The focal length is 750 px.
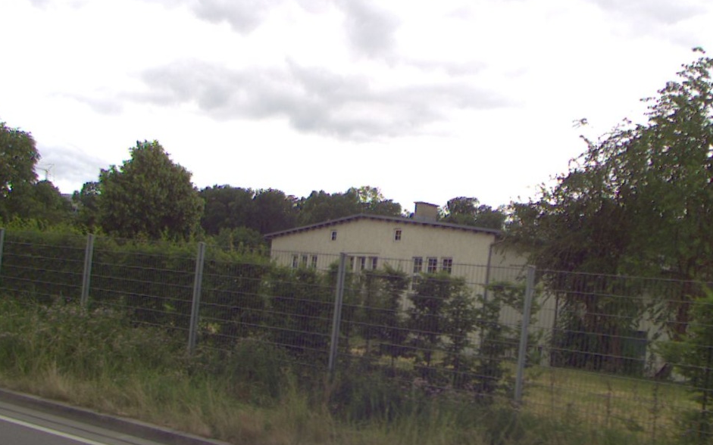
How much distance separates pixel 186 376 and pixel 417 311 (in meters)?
3.21

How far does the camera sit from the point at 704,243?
26.5 m

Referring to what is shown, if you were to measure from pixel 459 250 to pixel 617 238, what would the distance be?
11.7 m

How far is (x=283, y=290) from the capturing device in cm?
1144

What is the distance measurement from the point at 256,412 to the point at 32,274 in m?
8.76

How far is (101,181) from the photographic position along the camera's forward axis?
4603 centimetres

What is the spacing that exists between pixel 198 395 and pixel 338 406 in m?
2.12

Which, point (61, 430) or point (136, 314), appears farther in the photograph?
point (136, 314)

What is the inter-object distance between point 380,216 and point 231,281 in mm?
29801

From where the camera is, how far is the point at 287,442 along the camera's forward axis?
709 centimetres

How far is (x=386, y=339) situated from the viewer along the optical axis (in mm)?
9018

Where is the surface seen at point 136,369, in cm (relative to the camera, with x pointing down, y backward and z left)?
(195, -1023, 303)

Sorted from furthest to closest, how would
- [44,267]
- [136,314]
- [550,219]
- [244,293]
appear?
[550,219] → [44,267] → [136,314] → [244,293]

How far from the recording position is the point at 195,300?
1079 cm

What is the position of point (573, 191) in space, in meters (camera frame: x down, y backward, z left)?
(-0.98, -25.78, -7.43)

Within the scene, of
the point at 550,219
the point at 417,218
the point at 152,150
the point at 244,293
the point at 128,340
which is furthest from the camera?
the point at 152,150

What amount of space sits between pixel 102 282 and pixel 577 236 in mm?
17004

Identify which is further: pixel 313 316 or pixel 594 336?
pixel 594 336

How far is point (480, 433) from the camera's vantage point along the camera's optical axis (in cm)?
688

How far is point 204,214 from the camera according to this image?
49041mm

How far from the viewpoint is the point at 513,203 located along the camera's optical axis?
98.7 ft

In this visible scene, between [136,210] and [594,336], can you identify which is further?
[136,210]

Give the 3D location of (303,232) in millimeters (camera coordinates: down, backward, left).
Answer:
(674, -48270, 3352)
